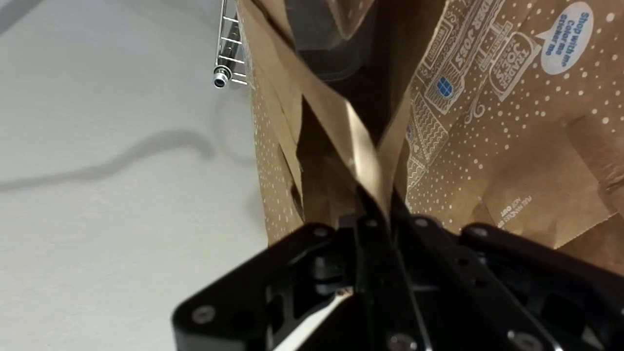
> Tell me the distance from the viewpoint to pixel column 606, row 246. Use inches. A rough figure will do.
It's roughly 12 in from the lens.
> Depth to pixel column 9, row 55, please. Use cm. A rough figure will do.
I'd say 54 cm.
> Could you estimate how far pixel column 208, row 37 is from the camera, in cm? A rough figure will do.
It's 77 cm away.
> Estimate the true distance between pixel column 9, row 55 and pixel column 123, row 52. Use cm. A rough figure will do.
Estimated: 16 cm.
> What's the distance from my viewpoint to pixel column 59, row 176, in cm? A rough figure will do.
Roughly 45 cm.
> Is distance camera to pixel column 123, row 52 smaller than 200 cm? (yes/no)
Yes.
